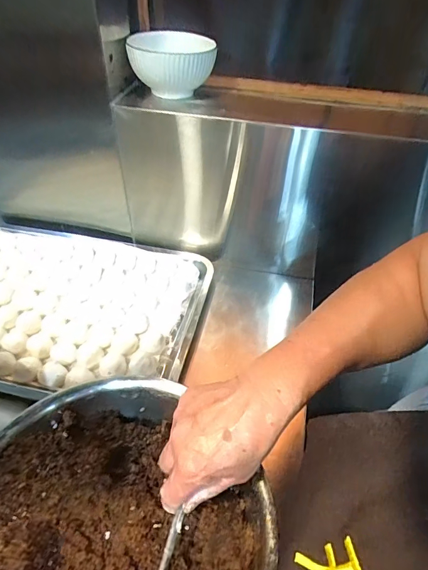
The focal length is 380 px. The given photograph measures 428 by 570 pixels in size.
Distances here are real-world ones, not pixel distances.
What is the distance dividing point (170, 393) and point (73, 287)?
30.5 cm

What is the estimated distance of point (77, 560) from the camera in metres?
0.300

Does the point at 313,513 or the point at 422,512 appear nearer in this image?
the point at 422,512

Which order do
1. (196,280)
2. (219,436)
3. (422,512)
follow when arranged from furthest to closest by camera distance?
(196,280) > (219,436) > (422,512)

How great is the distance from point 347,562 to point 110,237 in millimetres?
588

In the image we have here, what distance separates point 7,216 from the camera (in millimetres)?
697

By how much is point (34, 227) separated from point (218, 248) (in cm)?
33.7

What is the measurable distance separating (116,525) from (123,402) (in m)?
0.106

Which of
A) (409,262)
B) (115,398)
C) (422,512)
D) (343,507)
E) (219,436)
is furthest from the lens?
(115,398)

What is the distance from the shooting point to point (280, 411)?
0.264 meters

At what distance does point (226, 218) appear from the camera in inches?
24.38

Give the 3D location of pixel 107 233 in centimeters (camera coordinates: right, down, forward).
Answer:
(-18.7, -9.1, 66.9)

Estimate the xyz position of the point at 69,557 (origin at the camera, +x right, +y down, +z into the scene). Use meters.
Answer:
(-0.115, 0.216, 0.301)

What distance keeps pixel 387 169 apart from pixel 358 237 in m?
0.114

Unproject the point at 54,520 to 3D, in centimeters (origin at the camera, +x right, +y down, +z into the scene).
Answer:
(-13.2, 19.6, 31.5)

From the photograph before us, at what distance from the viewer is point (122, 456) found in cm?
37.3

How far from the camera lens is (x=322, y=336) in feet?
0.951

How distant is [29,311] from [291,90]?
50.8 cm

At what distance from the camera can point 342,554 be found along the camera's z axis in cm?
17.1

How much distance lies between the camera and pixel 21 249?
65.0cm

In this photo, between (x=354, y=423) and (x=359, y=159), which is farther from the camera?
(x=359, y=159)

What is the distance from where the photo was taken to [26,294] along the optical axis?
0.580 m

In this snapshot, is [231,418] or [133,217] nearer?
[231,418]
